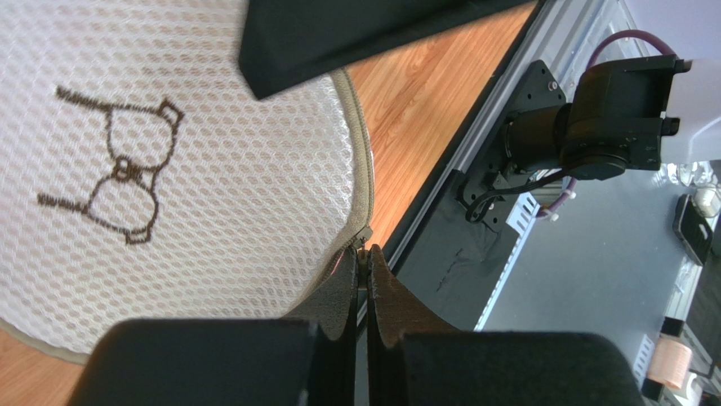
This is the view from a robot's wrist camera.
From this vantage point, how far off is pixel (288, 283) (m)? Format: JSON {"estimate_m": 0.152}
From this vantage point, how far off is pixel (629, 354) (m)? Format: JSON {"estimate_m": 0.550}
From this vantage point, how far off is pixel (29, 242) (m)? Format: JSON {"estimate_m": 0.135}
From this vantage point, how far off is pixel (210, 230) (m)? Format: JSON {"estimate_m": 0.146}
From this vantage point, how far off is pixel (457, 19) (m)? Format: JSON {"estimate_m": 0.073}
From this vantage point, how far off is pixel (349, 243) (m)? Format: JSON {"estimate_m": 0.146}
